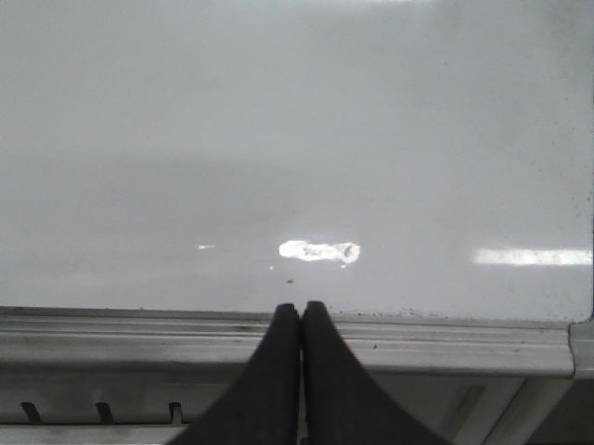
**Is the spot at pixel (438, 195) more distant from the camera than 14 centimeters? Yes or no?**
yes

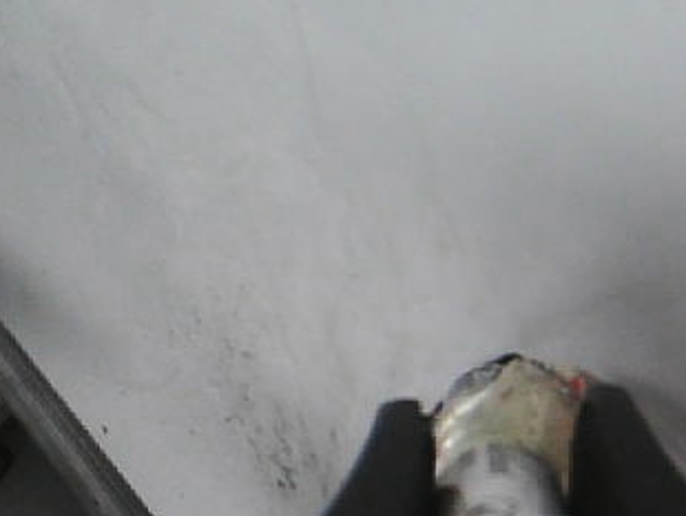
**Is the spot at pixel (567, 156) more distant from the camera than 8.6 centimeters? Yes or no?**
yes

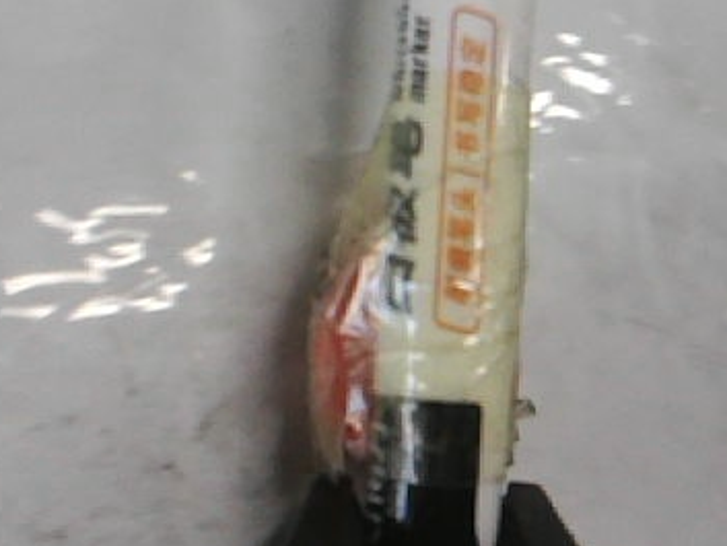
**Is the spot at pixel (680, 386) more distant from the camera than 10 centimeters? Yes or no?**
yes

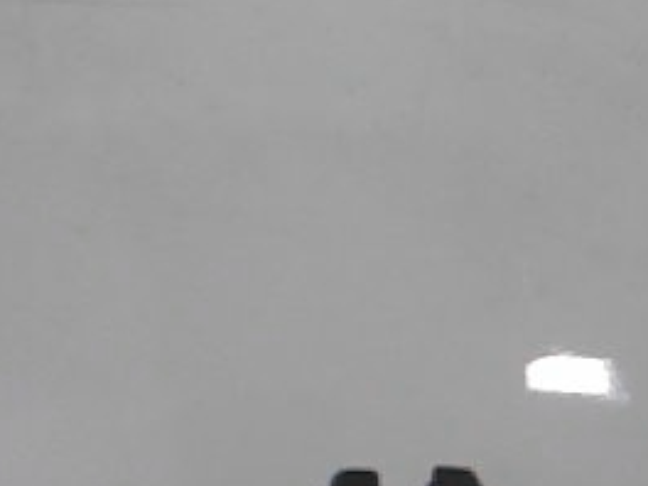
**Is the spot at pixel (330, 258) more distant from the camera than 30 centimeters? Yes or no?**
no

